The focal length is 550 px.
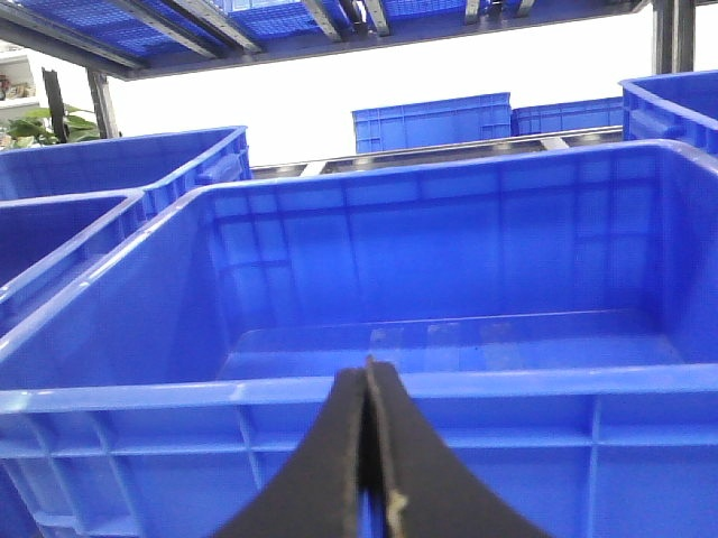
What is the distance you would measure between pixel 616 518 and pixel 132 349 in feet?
1.013

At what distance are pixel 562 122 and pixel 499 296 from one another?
1.415 meters

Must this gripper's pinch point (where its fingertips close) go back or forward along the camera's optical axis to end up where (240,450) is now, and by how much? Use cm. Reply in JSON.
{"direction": "forward", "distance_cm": 11.8}

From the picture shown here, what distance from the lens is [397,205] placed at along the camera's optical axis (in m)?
0.504

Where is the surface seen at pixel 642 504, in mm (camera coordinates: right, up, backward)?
(116, -101, -226)

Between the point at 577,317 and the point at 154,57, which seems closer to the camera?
the point at 577,317

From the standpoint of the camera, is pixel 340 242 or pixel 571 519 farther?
pixel 340 242

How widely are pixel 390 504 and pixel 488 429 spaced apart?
16.3 centimetres

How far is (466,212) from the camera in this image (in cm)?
49.9

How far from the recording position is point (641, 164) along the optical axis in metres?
0.468

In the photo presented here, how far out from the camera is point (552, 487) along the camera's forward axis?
227 millimetres

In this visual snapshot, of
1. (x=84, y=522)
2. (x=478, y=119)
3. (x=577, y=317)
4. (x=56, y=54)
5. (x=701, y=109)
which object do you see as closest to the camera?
(x=84, y=522)

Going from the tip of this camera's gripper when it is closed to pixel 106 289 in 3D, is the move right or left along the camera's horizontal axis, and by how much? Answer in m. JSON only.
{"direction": "left", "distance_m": 0.166}

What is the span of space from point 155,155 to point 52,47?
122.5cm

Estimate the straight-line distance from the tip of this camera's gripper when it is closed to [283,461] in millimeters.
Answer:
137

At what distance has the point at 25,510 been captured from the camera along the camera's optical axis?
0.280 m

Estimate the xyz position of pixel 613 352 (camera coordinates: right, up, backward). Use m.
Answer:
(0.219, -0.082, -0.473)

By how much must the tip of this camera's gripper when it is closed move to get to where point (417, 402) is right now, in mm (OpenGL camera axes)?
(21, -25, -97)

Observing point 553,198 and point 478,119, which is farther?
point 478,119

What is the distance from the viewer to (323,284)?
0.546 metres

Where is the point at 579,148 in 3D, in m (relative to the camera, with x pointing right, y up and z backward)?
(0.192, 0.093, -0.477)

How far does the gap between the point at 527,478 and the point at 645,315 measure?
0.341 m

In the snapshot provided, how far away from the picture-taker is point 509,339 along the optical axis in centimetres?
50.7

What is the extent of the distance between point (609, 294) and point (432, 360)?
0.586 ft

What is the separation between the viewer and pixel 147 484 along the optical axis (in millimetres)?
253

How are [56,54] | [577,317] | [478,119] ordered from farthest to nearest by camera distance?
1. [56,54]
2. [478,119]
3. [577,317]

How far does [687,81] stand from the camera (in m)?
0.741
